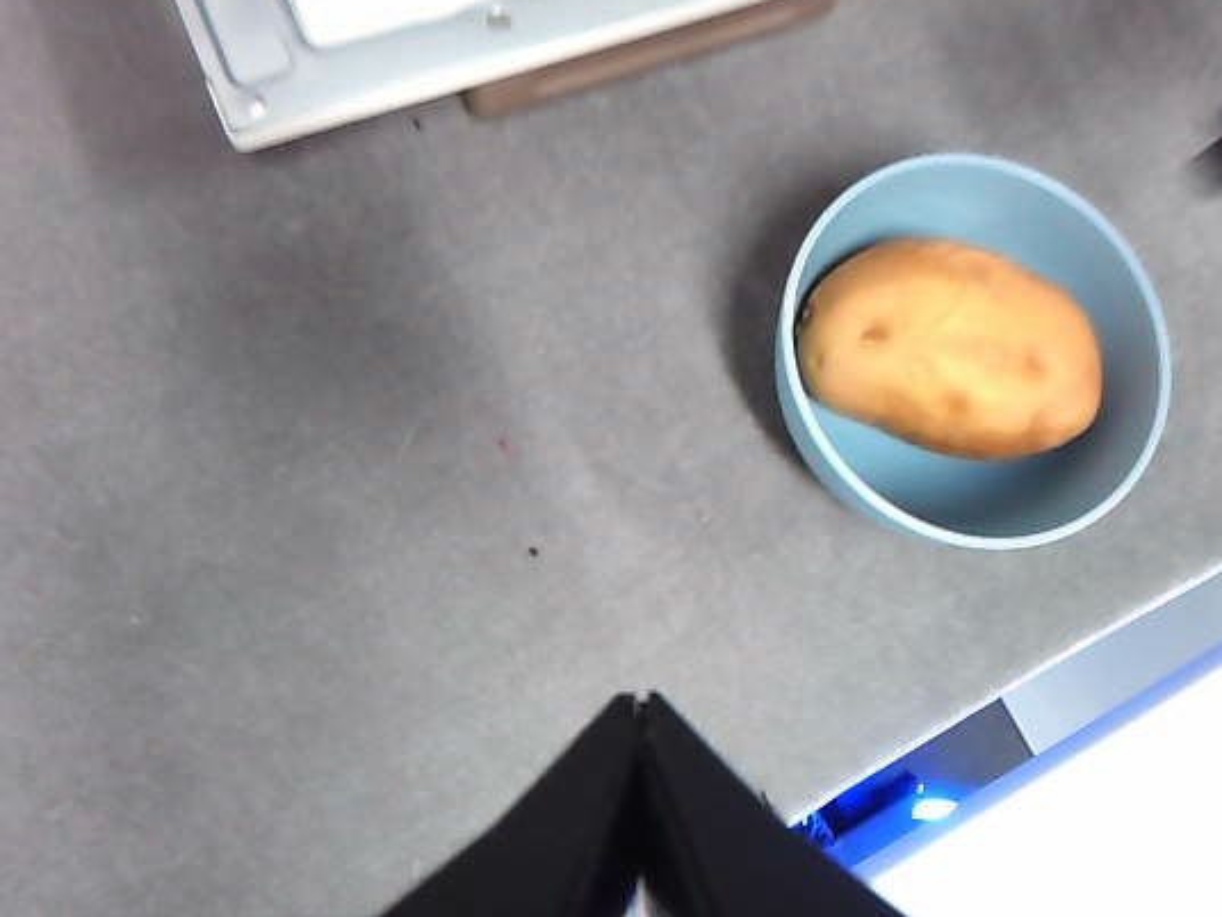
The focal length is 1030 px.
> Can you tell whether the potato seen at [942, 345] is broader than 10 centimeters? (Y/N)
N
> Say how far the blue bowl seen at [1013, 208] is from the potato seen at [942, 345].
Roughly 5.9 centimeters
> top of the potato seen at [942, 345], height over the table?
Roughly 5.8 centimeters
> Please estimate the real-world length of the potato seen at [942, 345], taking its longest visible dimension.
Roughly 9.2 centimeters
